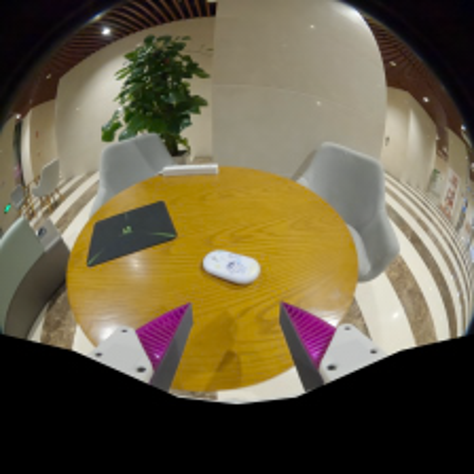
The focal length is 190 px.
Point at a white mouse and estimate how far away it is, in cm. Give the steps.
Position in the image: (227, 265)
Opposite edges: (203, 260), (259, 274)
Span in pixels = √((259 − 203)² + (274 − 260)²) = 58 px
Actual span ≈ 10.4 cm
Depth = focal length × actual span ÷ span in pixels = 190 × 10.4 ÷ 58 = 34.1 cm
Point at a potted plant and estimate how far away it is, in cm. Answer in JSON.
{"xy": [155, 96], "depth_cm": 112.8}
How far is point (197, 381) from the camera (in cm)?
18.8
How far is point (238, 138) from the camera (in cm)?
106.6
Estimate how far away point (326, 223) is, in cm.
48.0
